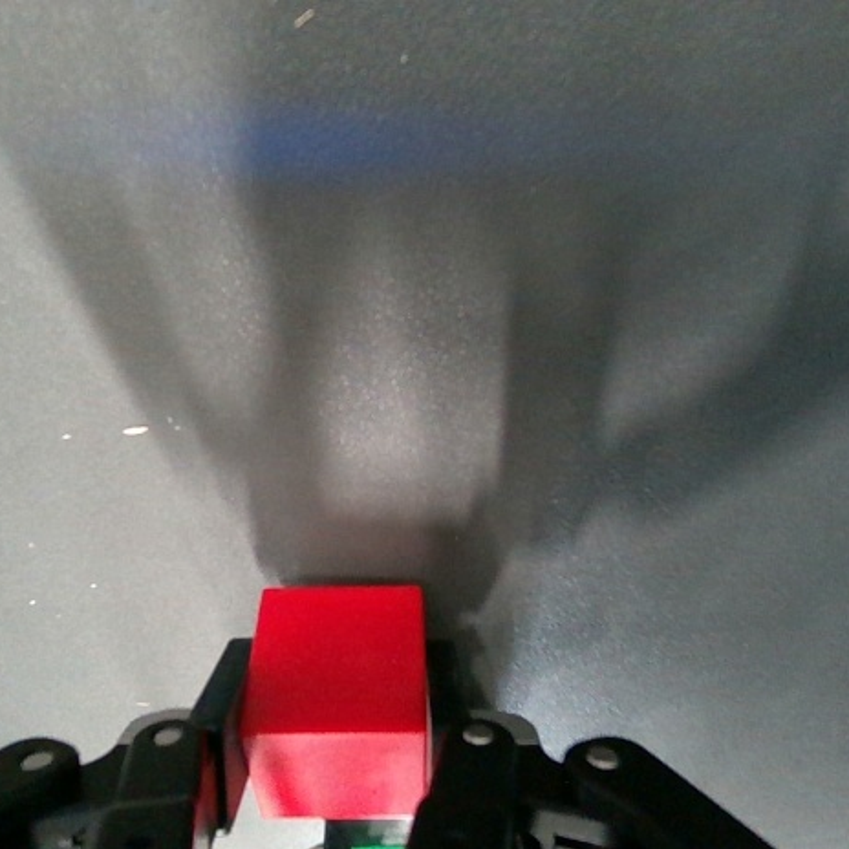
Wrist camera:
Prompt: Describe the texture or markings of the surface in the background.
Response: It is grey and finely speckled, with a few small pale flecks scattered on it.

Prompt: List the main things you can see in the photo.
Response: Red cube, black gripper fingers, grey surface

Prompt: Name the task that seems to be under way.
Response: Gripping a red cube

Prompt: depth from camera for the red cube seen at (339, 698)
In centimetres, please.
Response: Around 13.0 cm.

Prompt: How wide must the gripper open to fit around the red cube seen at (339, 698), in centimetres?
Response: Around 3.4 cm.

